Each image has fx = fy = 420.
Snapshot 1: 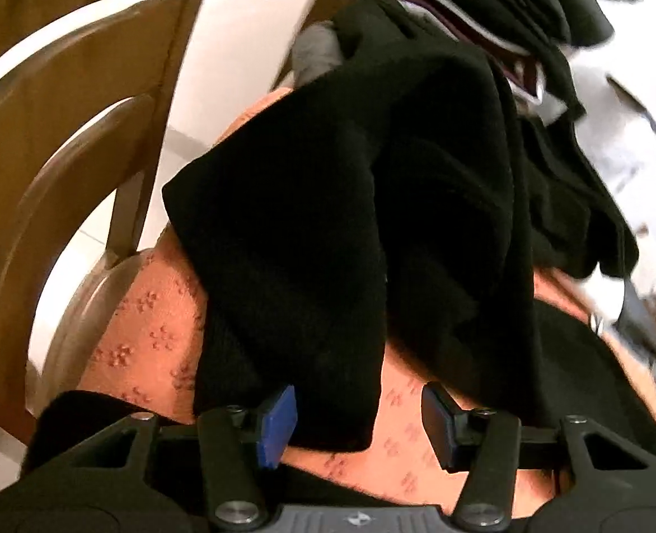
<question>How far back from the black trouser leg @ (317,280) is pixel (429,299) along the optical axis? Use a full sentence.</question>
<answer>The distance from the camera to pixel (429,299) exceeds that to the black trouser leg @ (317,280) by 1.5 inches.</answer>
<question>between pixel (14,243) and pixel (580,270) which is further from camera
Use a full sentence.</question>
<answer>As for pixel (14,243) and pixel (580,270), the farther away is pixel (580,270).</answer>
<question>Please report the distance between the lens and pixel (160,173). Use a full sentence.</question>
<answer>From the lens, pixel (160,173) is about 48.5 inches away.</answer>
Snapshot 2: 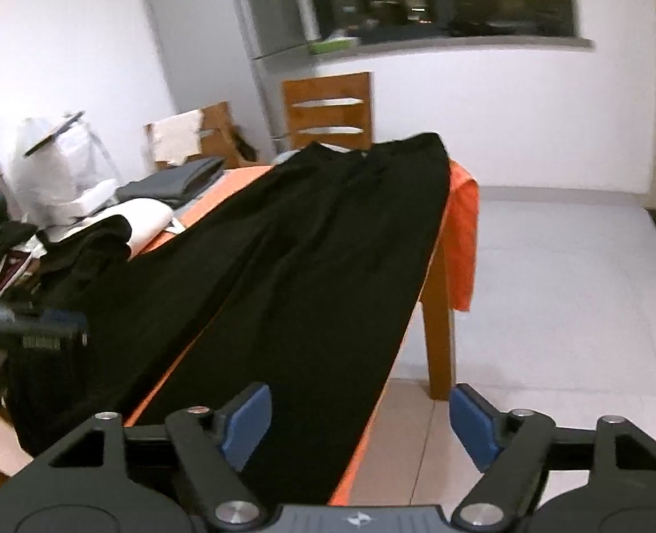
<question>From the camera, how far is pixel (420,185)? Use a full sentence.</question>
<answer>The distance from the camera to pixel (420,185) is 27.1 inches.</answer>
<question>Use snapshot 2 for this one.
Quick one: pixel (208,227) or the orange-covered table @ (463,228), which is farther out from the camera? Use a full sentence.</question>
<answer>Checking the orange-covered table @ (463,228) against pixel (208,227), the farther from the camera turns out to be the orange-covered table @ (463,228).</answer>
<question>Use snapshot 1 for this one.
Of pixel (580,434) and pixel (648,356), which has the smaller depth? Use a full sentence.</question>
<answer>Of pixel (580,434) and pixel (648,356), the lower depth value goes to pixel (580,434).</answer>
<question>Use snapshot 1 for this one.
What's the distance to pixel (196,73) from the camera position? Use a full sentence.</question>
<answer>From where the picture was taken, pixel (196,73) is about 42.9 inches away.</answer>
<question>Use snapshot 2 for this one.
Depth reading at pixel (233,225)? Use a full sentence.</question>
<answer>Pixel (233,225) appears at a camera distance of 29.7 inches.</answer>
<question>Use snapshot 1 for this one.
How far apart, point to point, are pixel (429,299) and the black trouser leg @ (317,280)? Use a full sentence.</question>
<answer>Pixel (429,299) and the black trouser leg @ (317,280) sit about 2.9 inches from each other.</answer>
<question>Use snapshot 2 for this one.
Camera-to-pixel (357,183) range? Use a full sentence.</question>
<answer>Seen from the camera, pixel (357,183) lies at a depth of 29.9 inches.</answer>
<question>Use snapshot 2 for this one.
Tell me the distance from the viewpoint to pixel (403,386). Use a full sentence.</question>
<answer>The distance from the camera to pixel (403,386) comes out to 51.9 inches.</answer>
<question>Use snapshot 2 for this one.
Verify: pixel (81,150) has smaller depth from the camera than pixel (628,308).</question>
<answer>yes</answer>
